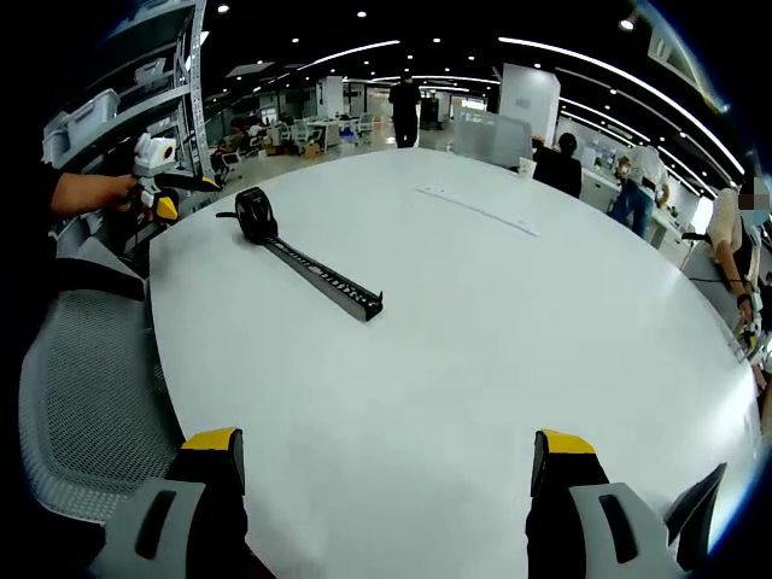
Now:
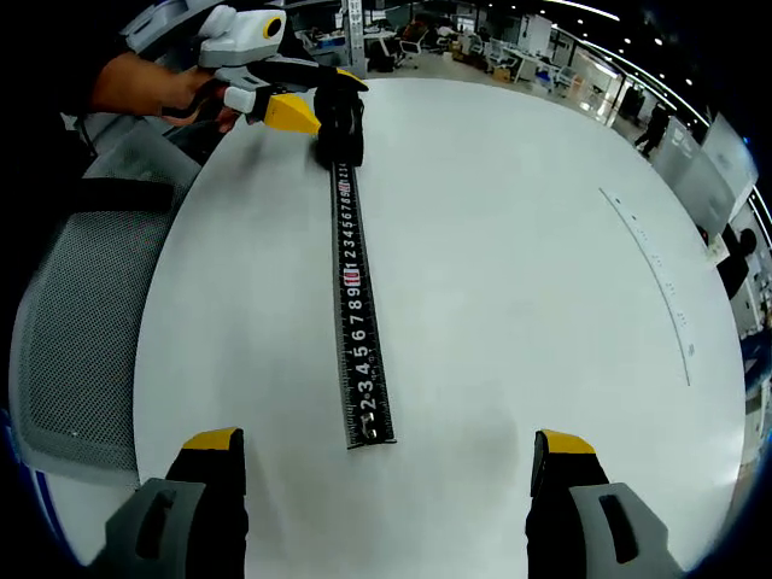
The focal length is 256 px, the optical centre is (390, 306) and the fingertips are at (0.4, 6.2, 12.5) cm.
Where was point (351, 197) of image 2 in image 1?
[299, 256]
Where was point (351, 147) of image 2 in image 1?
[271, 229]
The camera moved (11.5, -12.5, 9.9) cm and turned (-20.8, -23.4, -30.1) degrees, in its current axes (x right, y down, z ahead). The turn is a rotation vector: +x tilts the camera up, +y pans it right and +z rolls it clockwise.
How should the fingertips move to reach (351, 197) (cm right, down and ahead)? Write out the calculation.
In image 1: (299, 256)
Lens distortion: small
Corrected for the turn = (299, 256) rotated by (20.8, 23.4, 30.1) degrees = (466, 136)
Disparity in x = 466 - 351 = 115 px
Pixels from centre = 466 - 390 = 76 px
Depth = (focal length * move right - pixels from centre * move ahead) / disparity = (256 * 11.5 - 76 * 9.9) / 115 = (2944 - 752.4) / 115 = 2191.6 / 115 = 19.1 cm
Right of the camera ~ -3.1 cm
Down from the camera ~ -8.8 cm
Offset = (right, down, depth) - fingertips = (-3.1, -8.8, 19.1) - (0.4, 6.2, 12.5) = (-3.5, -15.0, 6.6) cm
Would the fingertips close on that exact spot? no
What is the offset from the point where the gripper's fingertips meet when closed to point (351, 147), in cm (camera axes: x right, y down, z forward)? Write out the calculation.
In image 1: (271, 229)
Lens distortion: significant, but it mostly cancels in the depth
Corrected for the turn = (271, 229) rotated by (20.8, 23.4, 30.1) degrees = (455, 90)
Disparity in x = 455 - 351 = 104 px
Pixels from centre = 455 - 390 = 65 px
Depth = (focal length * move right - pixels from centre * move ahead) / disparity = (256 * 11.5 - 65 * 9.9) / 104 = (2944 - 643.5) / 104 = 2300.5 / 104 = 22.1 cm
Right of the camera ~ -3.9 cm
Down from the camera ~ -16.1 cm
Offset = (right, down, depth) - fingertips = (-3.9, -16.1, 22.1) - (0.4, 6.2, 12.5) = (-4.3, -22.3, 9.6) cm
Would the fingertips close on that exact spot? no
